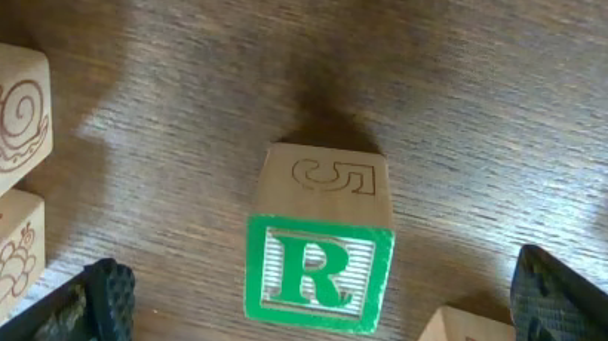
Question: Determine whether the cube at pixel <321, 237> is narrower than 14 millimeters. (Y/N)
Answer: N

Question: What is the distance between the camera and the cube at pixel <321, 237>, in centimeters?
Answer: approx. 9.8 centimeters

